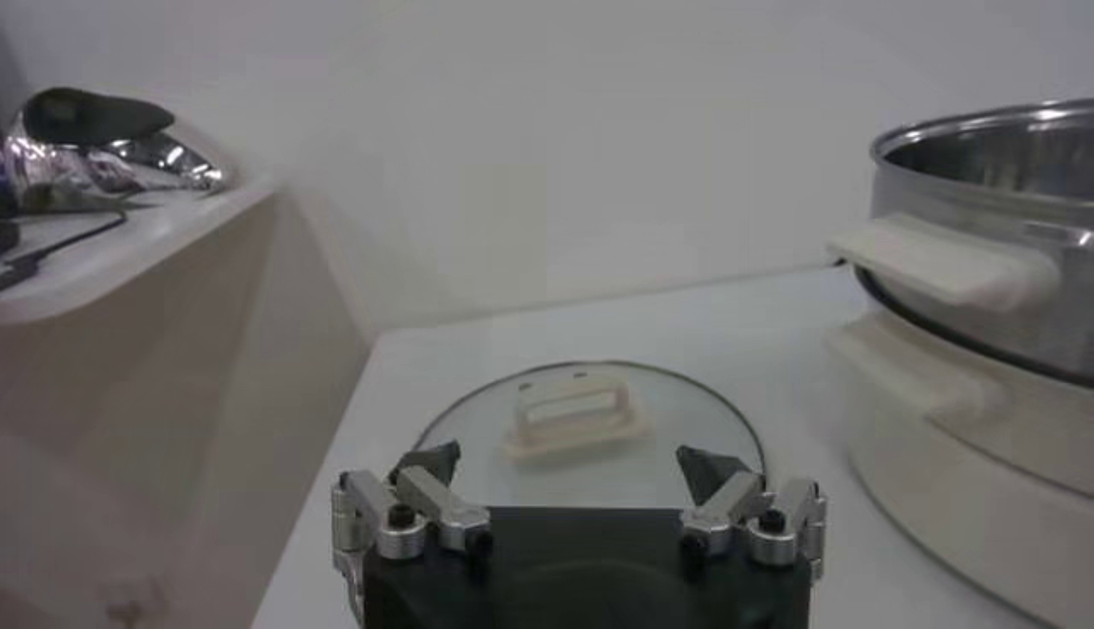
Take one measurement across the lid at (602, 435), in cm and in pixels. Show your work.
Physical size: about 28.0 cm
Endpoints: (423, 435), (754, 435)
Size in the image = 754 - 423 = 331 px
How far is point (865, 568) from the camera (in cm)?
33.3
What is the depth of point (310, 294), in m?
0.689
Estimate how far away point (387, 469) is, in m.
0.466
